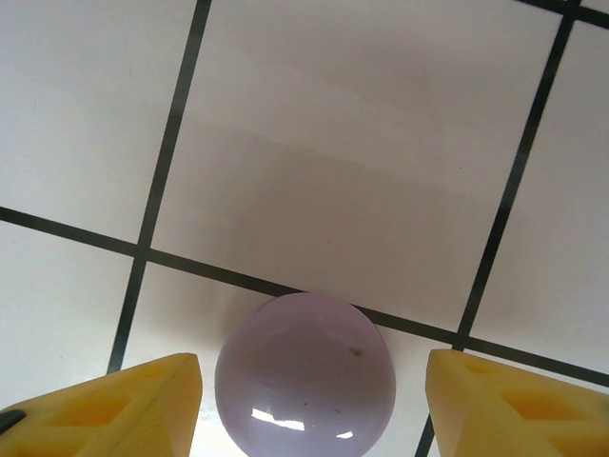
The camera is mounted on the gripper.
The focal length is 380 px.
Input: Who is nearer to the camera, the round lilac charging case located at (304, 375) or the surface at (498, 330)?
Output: the round lilac charging case located at (304, 375)
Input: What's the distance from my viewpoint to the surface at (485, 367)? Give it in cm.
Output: 7.8 cm
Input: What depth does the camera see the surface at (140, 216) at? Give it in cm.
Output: 11.0 cm
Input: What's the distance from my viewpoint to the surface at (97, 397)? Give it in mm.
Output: 70 mm
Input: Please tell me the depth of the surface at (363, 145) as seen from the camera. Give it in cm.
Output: 10.8 cm
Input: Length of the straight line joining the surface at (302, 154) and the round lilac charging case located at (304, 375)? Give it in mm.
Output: 60 mm
